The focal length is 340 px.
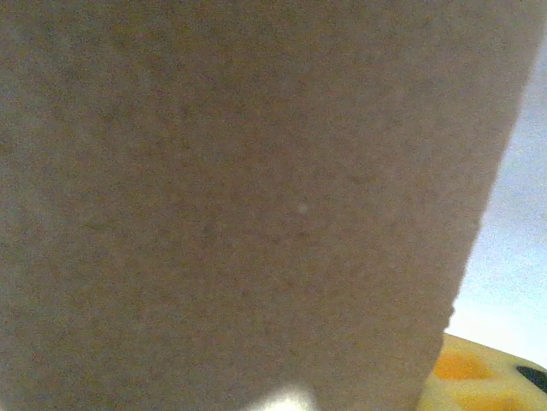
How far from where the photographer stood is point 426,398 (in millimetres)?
55

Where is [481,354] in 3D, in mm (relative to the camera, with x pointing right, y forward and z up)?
(42, 67, -30)

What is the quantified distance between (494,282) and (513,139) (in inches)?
4.04

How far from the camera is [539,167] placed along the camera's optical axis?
15.3cm

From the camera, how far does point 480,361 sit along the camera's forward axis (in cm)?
6.4

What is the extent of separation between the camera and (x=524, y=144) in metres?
0.156

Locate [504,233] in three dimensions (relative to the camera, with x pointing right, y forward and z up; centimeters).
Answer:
(13.3, 19.0, -1.6)

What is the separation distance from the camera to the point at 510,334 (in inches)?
8.71

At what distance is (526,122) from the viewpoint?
0.493 ft

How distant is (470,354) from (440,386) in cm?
1.6

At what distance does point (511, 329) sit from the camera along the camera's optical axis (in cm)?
21.8

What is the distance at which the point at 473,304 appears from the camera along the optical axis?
251 millimetres

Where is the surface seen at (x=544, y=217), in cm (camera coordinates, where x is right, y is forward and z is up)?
(13.2, 16.1, -0.6)

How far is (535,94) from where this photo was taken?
14.1 centimetres
